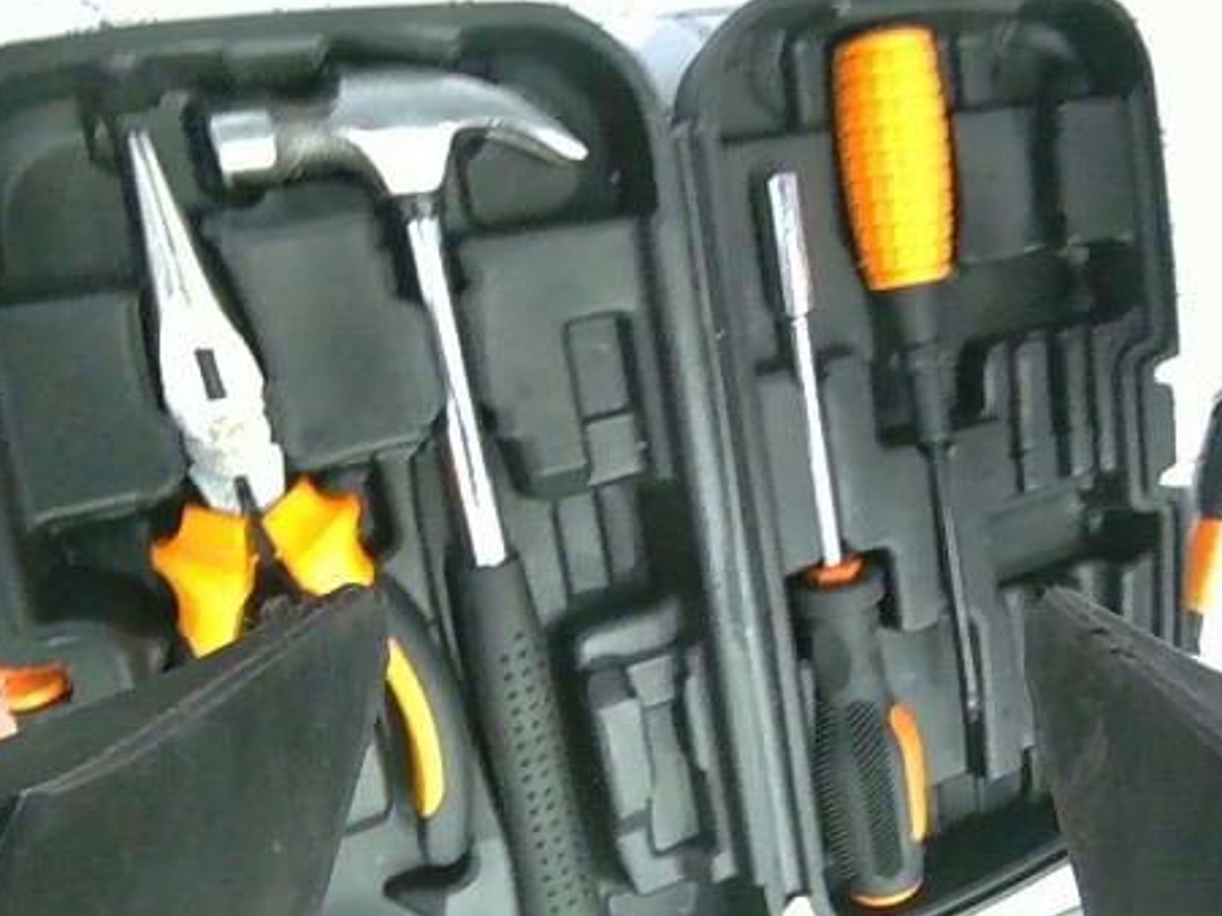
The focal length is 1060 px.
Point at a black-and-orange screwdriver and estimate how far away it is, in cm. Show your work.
Pixel: (868, 735)
Edges: (791, 173), (888, 907)
Size in pixels = √((888 - 791)² + (907 - 173)²) = 740 px
Physical size ≈ 19.7 cm
Distance = focal length × physical size / size in pixels = 1060 × 19.7 / 740 = 28.2 cm
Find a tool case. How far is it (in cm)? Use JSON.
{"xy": [616, 272], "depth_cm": 23.4}
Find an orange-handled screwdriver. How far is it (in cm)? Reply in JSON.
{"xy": [892, 117], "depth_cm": 26.1}
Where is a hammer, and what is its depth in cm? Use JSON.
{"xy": [386, 126], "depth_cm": 21.0}
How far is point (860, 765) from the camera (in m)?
0.277
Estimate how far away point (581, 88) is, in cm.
22.6
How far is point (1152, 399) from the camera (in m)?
0.307
